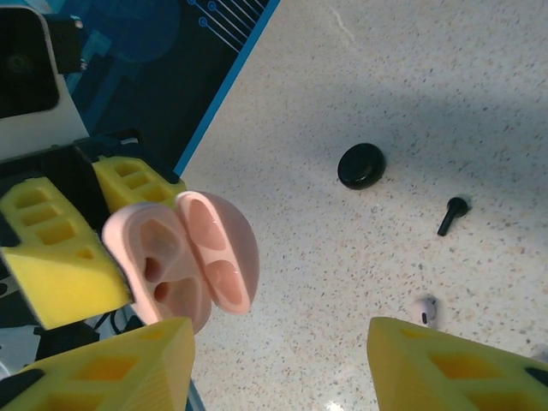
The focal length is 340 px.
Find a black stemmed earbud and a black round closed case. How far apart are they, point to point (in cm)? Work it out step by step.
Black stemmed earbud: pixel (452, 213), depth ≈ 25.4 cm
Black round closed case: pixel (361, 166), depth ≈ 32.5 cm
Gap across the image ≈ 6.8 cm
Depth gap = 32.5 − 25.4 = 7.1 cm
Total distance = √(gap across the image² + depth gap²) = √(6.8² + 7.1²) = 9.8 cm
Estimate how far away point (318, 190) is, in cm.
38.2
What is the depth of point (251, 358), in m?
0.35
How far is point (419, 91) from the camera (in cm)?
33.5
